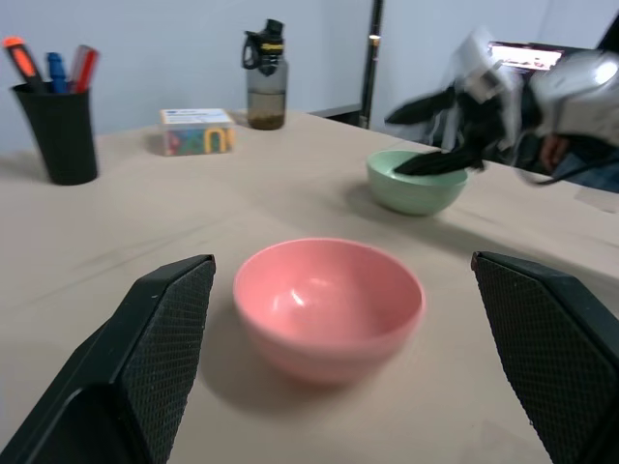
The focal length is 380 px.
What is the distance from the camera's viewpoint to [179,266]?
0.286 feet

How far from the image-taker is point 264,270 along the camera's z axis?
1.015ft

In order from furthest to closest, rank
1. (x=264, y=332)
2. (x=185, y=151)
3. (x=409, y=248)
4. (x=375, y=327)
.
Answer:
(x=185, y=151), (x=409, y=248), (x=375, y=327), (x=264, y=332)

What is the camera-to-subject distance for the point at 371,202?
0.507 m

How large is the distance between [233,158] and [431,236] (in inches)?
13.86

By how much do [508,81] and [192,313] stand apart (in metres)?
0.358

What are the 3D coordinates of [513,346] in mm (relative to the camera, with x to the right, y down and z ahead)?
(45, 25, 84)

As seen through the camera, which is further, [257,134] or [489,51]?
[257,134]

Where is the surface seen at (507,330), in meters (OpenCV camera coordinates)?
(0.045, 0.022, 0.086)

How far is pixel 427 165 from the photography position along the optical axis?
43.3 centimetres

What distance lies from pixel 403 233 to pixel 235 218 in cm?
19.6

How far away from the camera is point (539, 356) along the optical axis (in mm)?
74

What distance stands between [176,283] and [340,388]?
8.16 inches

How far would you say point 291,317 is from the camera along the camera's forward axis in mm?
304

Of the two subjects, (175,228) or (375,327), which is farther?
(175,228)

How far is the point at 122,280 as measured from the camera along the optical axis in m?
0.339

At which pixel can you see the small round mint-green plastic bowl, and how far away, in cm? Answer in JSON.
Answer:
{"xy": [417, 181], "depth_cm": 44.5}

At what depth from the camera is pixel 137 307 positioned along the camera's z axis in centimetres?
6.9
